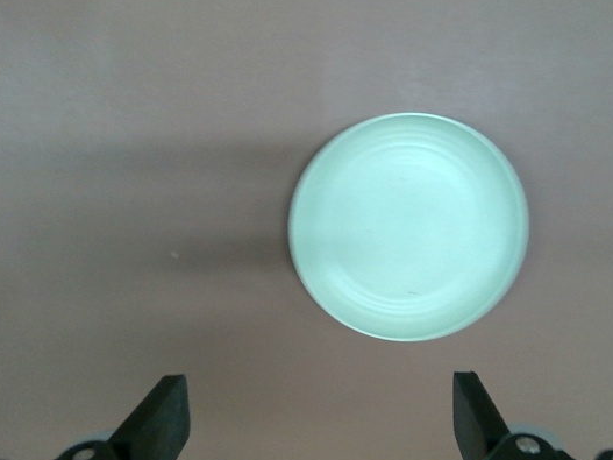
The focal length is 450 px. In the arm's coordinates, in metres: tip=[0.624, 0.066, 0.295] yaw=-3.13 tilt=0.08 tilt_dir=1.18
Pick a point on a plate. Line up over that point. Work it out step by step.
Plate: at (408, 217)
Where the gripper would land: (346, 223)
Error right in the picture ≈ 0.061 m
Error up in the picture ≈ 0.005 m
Picture right, in the arm's axes = (cos(yaw), sin(yaw)) = (cos(-3.13), sin(-3.13)) = (-1.000, -0.012)
Picture up, in the arm's axes = (-sin(yaw), cos(yaw)) = (0.012, -1.000)
Move = error right × picture right + error up × picture up = 0.061 × (-1.000, -0.012) + 0.005 × (0.012, -1.000) = (-0.061, -0.006) m
New position = tip + move = (0.624, 0.066) + (-0.061, -0.006) = (0.563, 0.060) m
Length of the move = √((-0.061)² + (-0.006)²) = 0.061 m
Lined up before moving (within 0.02 m)? 0.061 ≥ 0.02, so no
